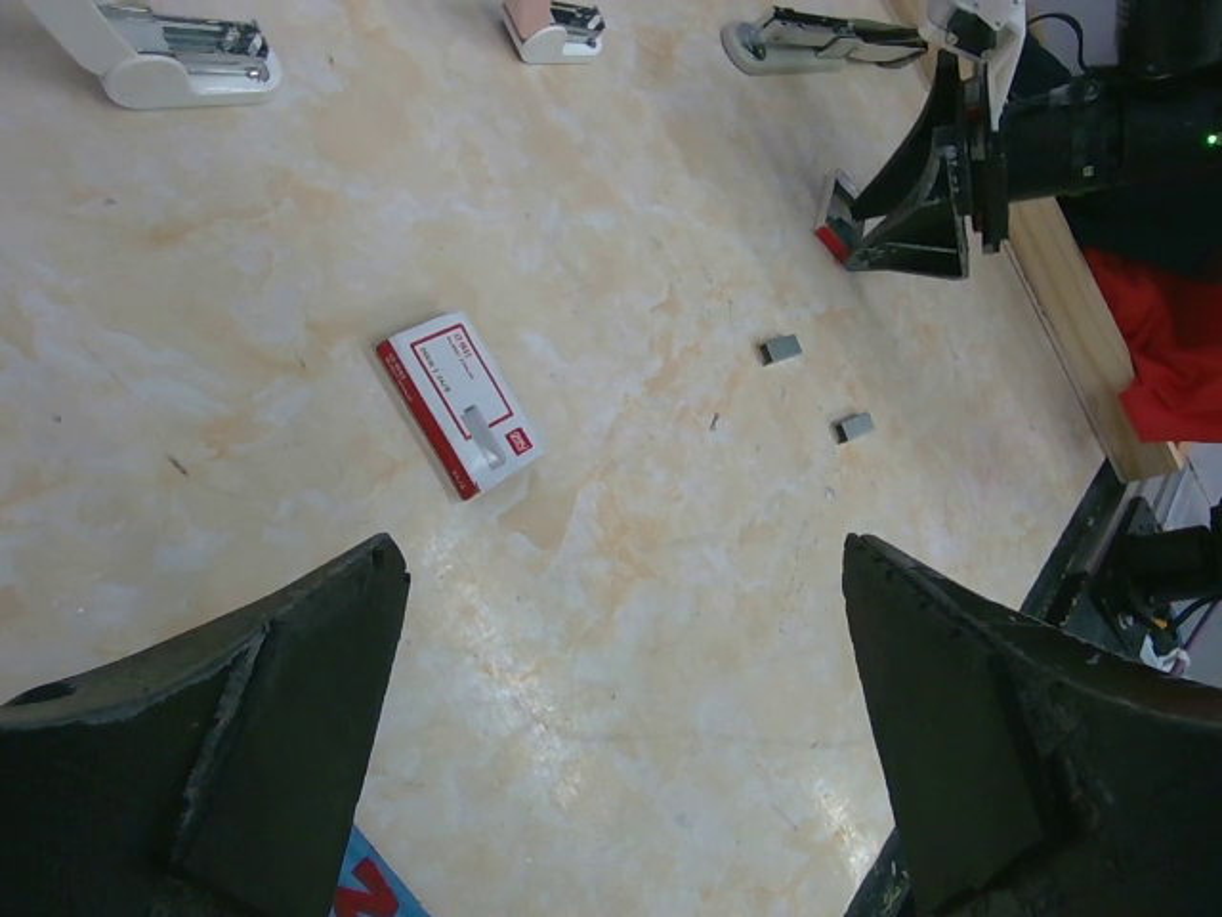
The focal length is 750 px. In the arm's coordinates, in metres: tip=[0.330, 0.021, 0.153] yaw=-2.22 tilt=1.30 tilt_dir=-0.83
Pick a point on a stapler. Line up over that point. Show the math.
Stapler: pixel (155, 62)
Going straight down, the gripper lands at: (402, 640)
Offset right in the image ~ -0.114 m
Offset up in the image ~ 0.175 m
Image right, in the arm's axes = (cos(yaw), sin(yaw)) = (cos(-2.22), sin(-2.22)) = (-0.605, -0.797)
Image up, in the arm's axes = (-sin(yaw), cos(yaw)) = (0.797, -0.605)
Move = offset right * image right + offset up * image up = -0.114 * (-0.605, -0.797) + 0.175 * (0.797, -0.605) = (0.208, -0.015) m
New position = tip + move = (0.330, 0.021) + (0.208, -0.015) = (0.538, 0.006) m
Length of the move = sqrt(0.208**2 + (-0.015)**2) = 0.209 m
Lined up to begin with (within 0.02 m)? 0.209 >= 0.02, so no
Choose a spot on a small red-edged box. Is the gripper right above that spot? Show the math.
Small red-edged box: pixel (443, 371)
Going straight down, the gripper lands at: (402, 640)
Offset right in the image ~ 0.001 m
Offset up in the image ~ 0.101 m
Image right, in the arm's axes = (cos(yaw), sin(yaw)) = (cos(-2.22), sin(-2.22)) = (-0.605, -0.797)
Image up, in the arm's axes = (-sin(yaw), cos(yaw)) = (0.797, -0.605)
Move = offset right * image right + offset up * image up = 0.001 * (-0.605, -0.797) + 0.101 * (0.797, -0.605) = (0.080, -0.062) m
New position = tip + move = (0.330, 0.021) + (0.080, -0.062) = (0.410, -0.041) m
Length of the move = sqrt(0.080**2 + (-0.062)**2) = 0.101 m
Lined up (within 0.02 m)? 0.101 >= 0.02, so no
